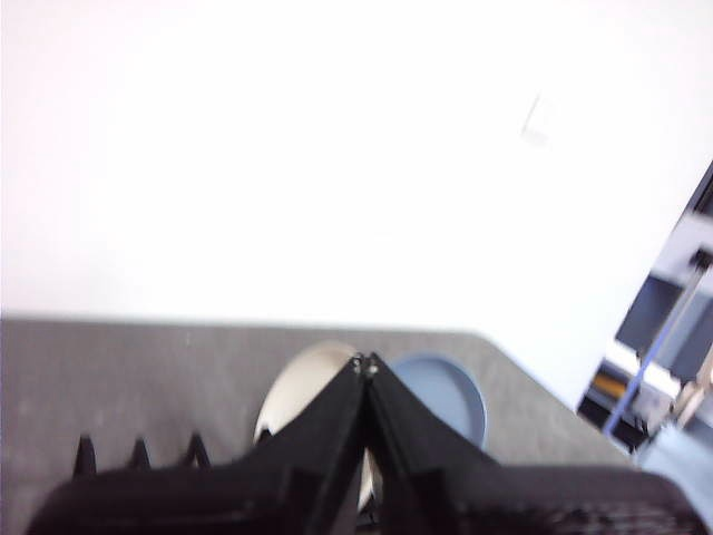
**i need the depth for the spot at (266, 59)
[centimeters]**
72.1

**What depth would a depth sensor at the camera report for the spot at (461, 301) in centimeters?**
116.1

**what depth is the spot at (615, 86) at
[centimeters]**
105.3

**Find the depth of the spot at (428, 400). [centimeters]**
65.9

